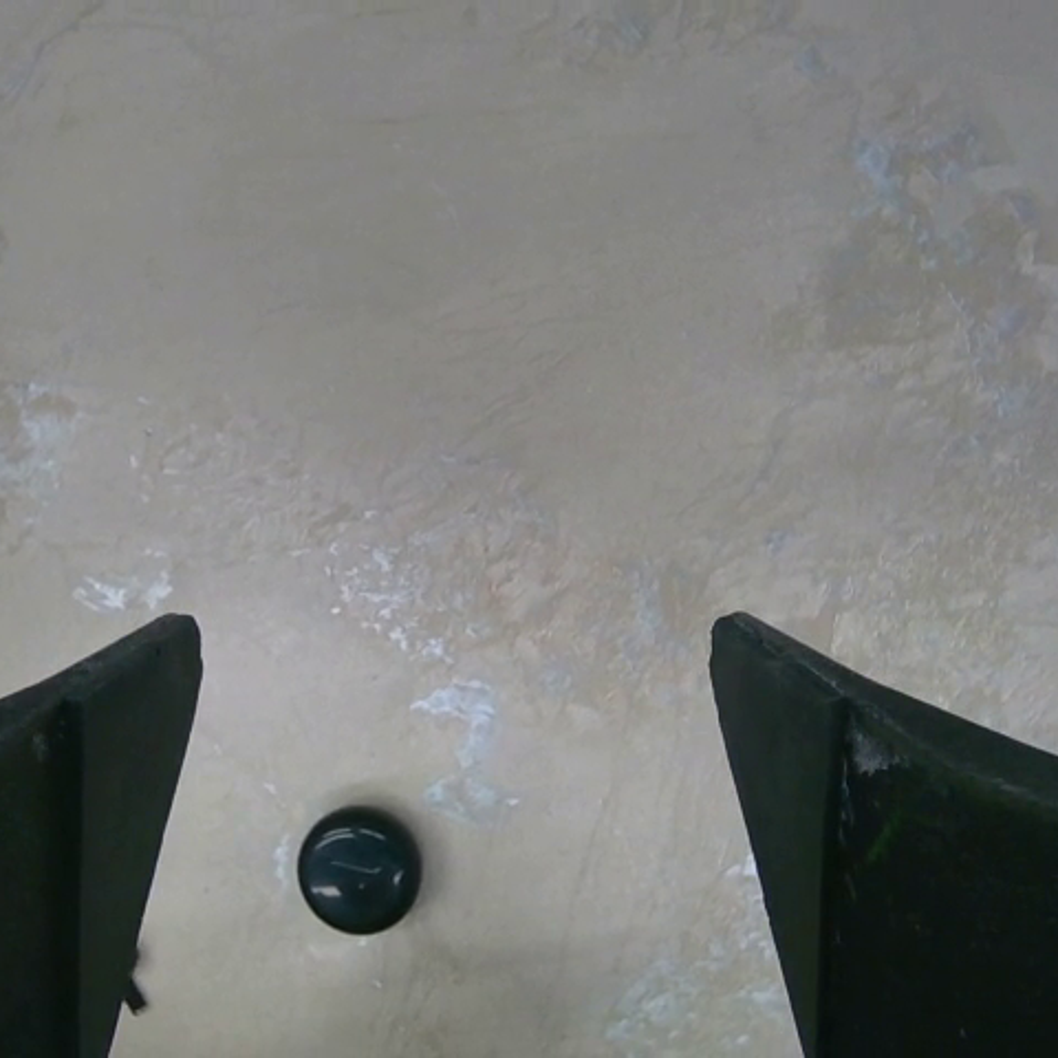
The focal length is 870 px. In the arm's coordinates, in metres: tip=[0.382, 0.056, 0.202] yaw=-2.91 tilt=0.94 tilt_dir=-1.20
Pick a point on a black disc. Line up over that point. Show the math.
Black disc: at (360, 860)
Where the gripper would land: (550, 598)
Offset right in the image ≈ -0.072 m
Offset up in the image ≈ -0.099 m
Image right, in the arm's axes = (cos(yaw), sin(yaw)) = (cos(-2.91), sin(-2.91)) = (-0.973, -0.230)
Image up, in the arm's axes = (-sin(yaw), cos(yaw)) = (0.230, -0.973)
Move = offset right × image right + offset up × image up = -0.072 × (-0.973, -0.230) + (-0.099) × (0.230, -0.973) = (0.047, 0.113) m
Goal = tip + move = (0.382, 0.056) + (0.047, 0.113) = (0.429, 0.169) m
Length of the move = √(0.047² + 0.113²) = 0.122 m
Lined up to begin with (within 0.02 m)? 0.122 ≥ 0.02, so no
